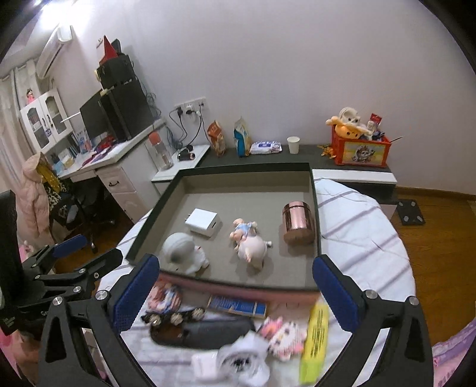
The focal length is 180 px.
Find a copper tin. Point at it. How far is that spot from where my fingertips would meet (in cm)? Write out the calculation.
Where the fingertips would meet: at (236, 254), depth: about 12.9 cm
Copper tin: at (297, 223), depth: about 24.1 cm
Ahead = object depth - fingertip depth = 24.1 - 12.9 = 11.2 cm
Right of the fingertips: about 8.6 cm
Down from the fingertips: about -1.0 cm
Straight-line distance = sqrt(ahead^2 + right^2 + down^2) = sqrt(11.2^2 + 8.6^2 + (-1.0)^2) = 14.2 cm
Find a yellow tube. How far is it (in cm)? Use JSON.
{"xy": [315, 333], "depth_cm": 15.9}
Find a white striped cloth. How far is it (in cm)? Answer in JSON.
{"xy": [357, 238], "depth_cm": 24.0}
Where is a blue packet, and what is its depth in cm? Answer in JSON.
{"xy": [238, 307], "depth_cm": 21.0}
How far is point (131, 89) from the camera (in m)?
0.891
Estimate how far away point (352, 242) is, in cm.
23.9
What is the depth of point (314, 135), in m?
1.040
